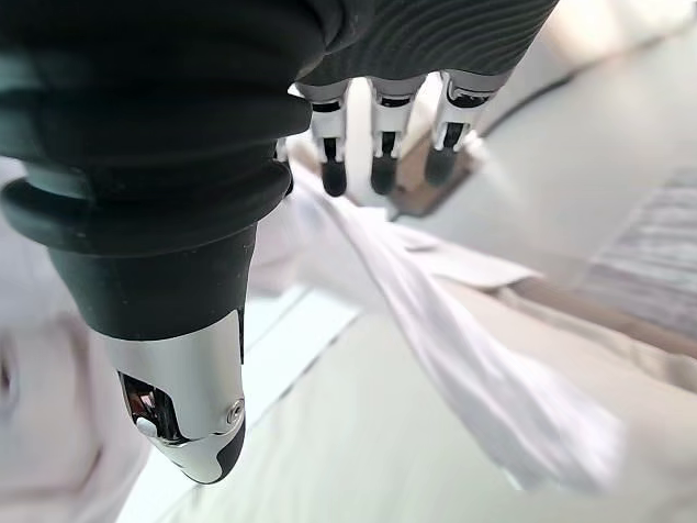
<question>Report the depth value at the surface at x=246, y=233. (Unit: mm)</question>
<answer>~75 mm</answer>
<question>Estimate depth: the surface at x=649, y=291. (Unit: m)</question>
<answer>~0.817 m</answer>
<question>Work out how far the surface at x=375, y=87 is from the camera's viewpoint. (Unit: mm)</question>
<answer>~129 mm</answer>
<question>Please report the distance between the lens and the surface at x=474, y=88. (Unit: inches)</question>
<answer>~4.7 in</answer>
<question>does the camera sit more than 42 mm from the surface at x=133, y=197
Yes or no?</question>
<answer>Yes</answer>
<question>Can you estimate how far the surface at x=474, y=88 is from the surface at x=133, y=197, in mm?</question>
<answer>~110 mm</answer>
